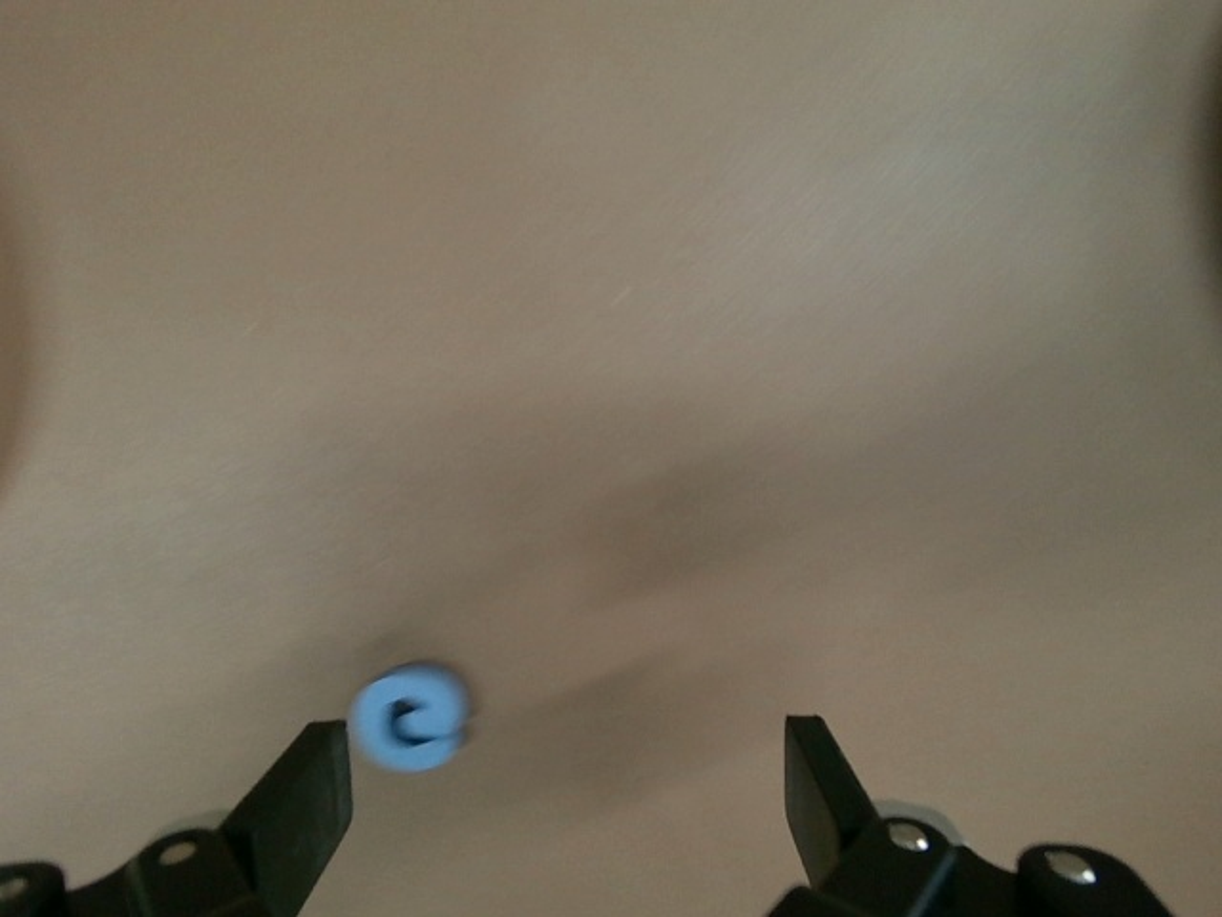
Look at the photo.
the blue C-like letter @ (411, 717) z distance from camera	22.3 cm
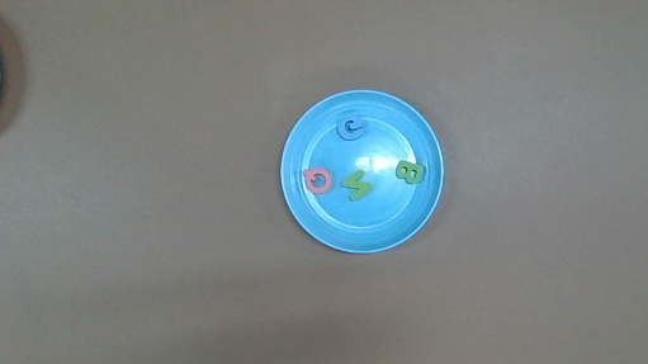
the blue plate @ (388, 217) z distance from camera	61.9 cm
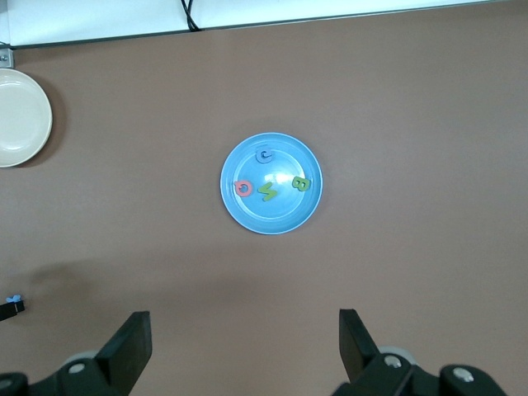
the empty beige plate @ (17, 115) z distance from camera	66.1 cm
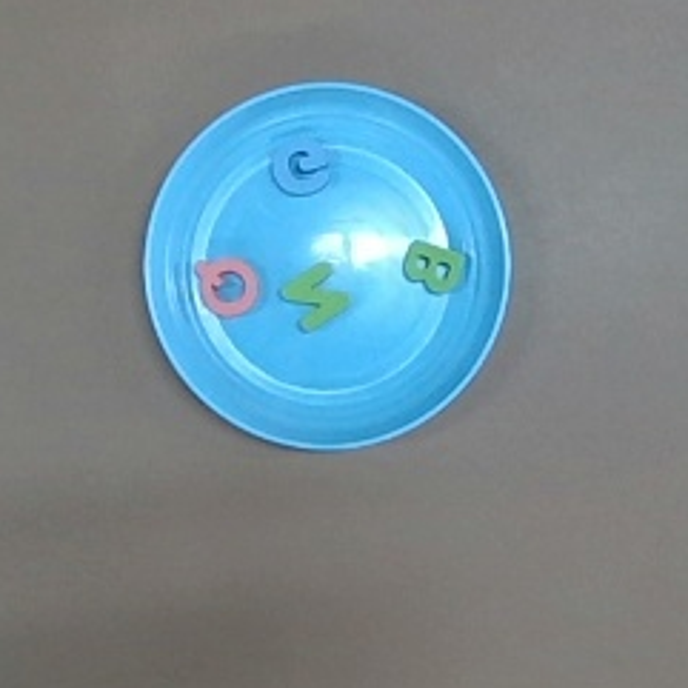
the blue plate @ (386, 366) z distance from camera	61.9 cm
